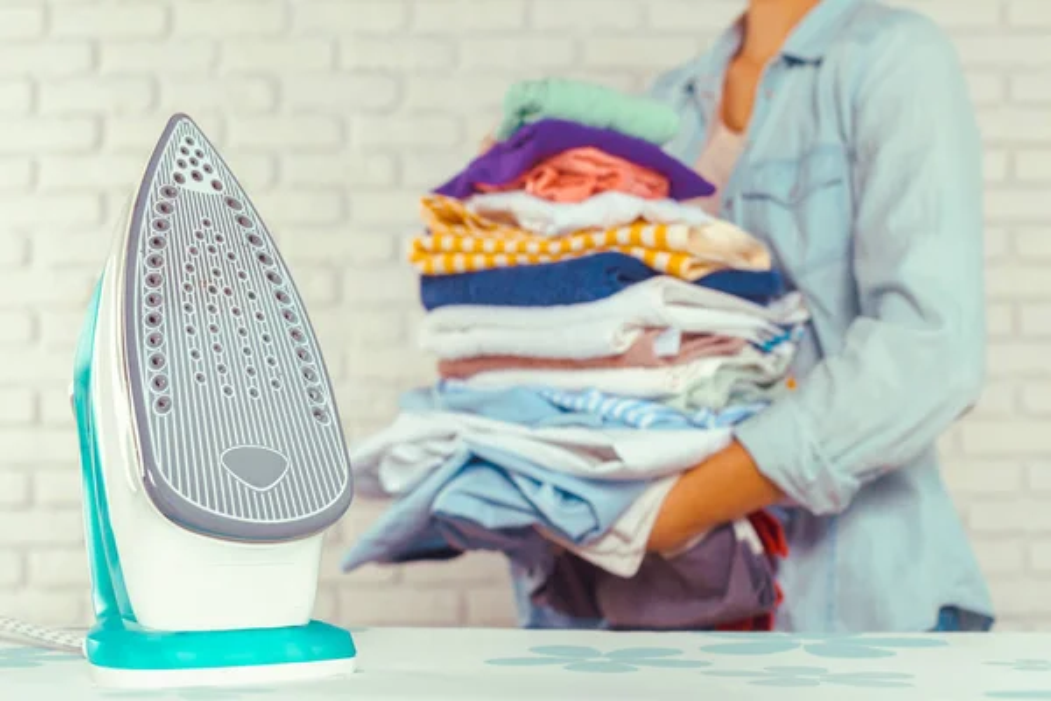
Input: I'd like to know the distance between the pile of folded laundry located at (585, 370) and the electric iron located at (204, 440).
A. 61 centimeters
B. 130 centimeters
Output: A.
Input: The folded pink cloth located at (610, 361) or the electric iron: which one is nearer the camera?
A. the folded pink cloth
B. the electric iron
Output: B.
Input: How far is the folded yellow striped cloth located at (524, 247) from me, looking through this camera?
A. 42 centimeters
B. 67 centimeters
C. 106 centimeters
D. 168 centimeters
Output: D.
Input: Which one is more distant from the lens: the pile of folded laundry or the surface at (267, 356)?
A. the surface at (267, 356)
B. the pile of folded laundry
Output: B.
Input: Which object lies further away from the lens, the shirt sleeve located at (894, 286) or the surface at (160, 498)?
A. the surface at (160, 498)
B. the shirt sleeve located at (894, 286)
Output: B.
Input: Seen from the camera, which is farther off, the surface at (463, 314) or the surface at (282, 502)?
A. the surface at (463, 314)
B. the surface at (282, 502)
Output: A.
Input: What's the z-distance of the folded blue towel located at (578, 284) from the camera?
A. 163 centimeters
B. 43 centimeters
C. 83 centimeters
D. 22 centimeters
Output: A.
